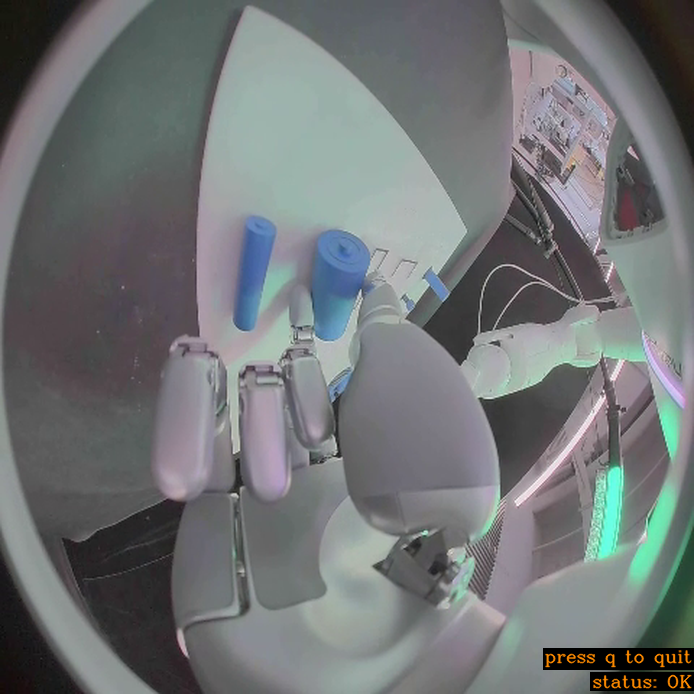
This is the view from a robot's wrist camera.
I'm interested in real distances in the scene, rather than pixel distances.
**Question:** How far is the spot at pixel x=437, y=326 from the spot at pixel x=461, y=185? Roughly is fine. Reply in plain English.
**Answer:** The segment joining the spot at pixel x=437, y=326 and the spot at pixel x=461, y=185 has a length of 26in.

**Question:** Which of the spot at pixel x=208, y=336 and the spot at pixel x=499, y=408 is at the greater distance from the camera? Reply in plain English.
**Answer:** Of the spot at pixel x=208, y=336 and the spot at pixel x=499, y=408, the more remote from the camera is the spot at pixel x=499, y=408.

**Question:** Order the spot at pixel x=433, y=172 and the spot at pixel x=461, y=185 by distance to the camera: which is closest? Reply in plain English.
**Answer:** When the spot at pixel x=433, y=172 and the spot at pixel x=461, y=185 are compared by distance to the camera, the closer is the spot at pixel x=433, y=172.

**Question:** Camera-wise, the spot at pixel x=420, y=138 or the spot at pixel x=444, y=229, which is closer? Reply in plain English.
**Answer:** Weighing the spot at pixel x=420, y=138 against the spot at pixel x=444, y=229 for camera distance, the nearer is the spot at pixel x=420, y=138.

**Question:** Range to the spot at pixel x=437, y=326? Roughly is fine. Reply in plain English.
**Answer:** Along the camera's viewing axis, the spot at pixel x=437, y=326 is 30in out.

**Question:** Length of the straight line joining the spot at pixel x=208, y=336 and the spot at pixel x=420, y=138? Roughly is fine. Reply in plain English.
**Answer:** A string stretched from the spot at pixel x=208, y=336 to the spot at pixel x=420, y=138 would measure 7in.

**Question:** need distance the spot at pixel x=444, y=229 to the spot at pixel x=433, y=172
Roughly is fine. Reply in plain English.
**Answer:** Going straight from the spot at pixel x=444, y=229 to the spot at pixel x=433, y=172 covers 4in.

